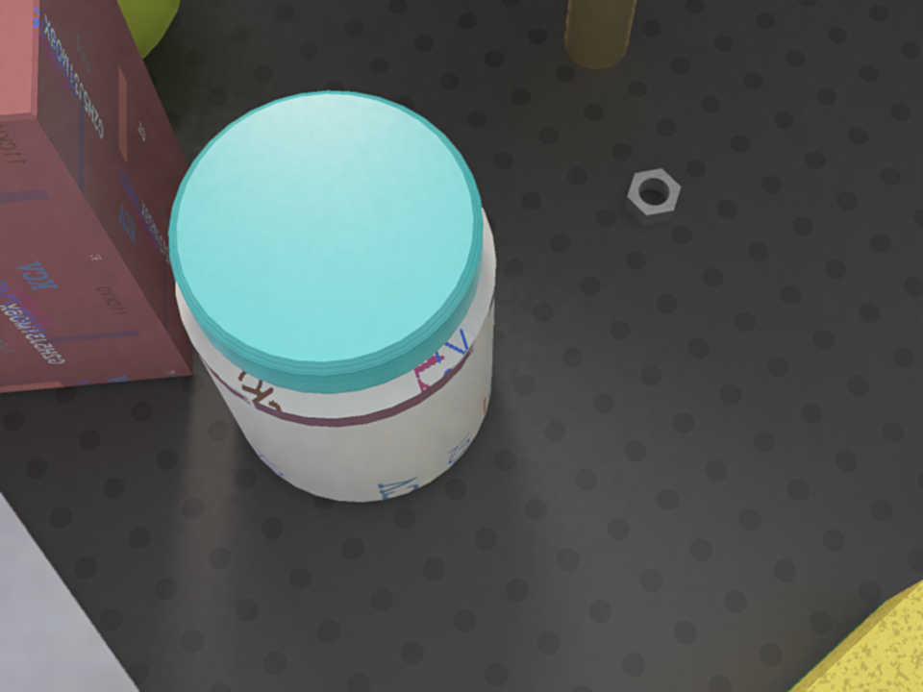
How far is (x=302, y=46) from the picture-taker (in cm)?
37.4

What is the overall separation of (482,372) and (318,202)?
6.2 cm

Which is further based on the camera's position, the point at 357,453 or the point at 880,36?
the point at 880,36

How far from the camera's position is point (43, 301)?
28.4 cm

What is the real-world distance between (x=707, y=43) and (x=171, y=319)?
17.3cm

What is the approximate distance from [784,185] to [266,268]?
0.559 feet

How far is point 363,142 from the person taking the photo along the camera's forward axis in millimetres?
256

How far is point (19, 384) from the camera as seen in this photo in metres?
0.33

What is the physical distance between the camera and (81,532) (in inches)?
12.77

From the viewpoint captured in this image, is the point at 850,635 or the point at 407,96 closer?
the point at 850,635

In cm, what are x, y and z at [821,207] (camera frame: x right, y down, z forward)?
(9.9, -3.8, 35.4)

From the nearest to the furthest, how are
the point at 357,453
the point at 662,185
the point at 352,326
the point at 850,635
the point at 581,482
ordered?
the point at 352,326 < the point at 357,453 < the point at 850,635 < the point at 581,482 < the point at 662,185

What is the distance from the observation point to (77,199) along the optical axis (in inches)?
9.57

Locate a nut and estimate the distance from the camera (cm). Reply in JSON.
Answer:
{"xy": [656, 184], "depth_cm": 35.4}

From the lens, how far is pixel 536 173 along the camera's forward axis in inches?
14.13

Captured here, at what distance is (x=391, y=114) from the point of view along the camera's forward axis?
0.846ft

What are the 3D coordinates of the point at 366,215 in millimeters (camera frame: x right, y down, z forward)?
(-18, -25, 250)

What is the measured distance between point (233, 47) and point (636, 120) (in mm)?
118
